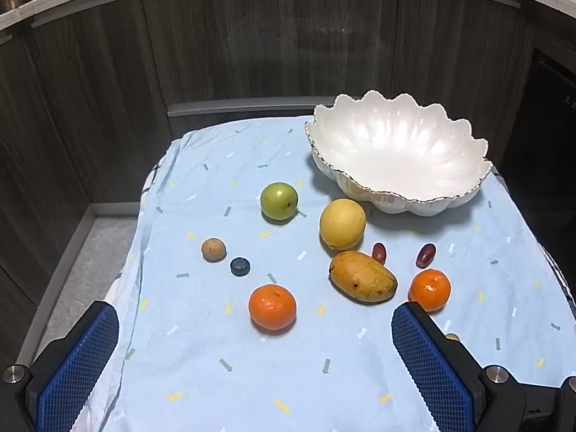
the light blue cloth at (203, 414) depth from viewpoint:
25.9 cm
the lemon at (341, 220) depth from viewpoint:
36.8 cm
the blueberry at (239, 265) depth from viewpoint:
37.3 cm
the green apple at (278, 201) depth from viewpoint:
41.2 cm
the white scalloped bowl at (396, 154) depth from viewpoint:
51.8 cm
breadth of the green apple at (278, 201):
4.7 cm
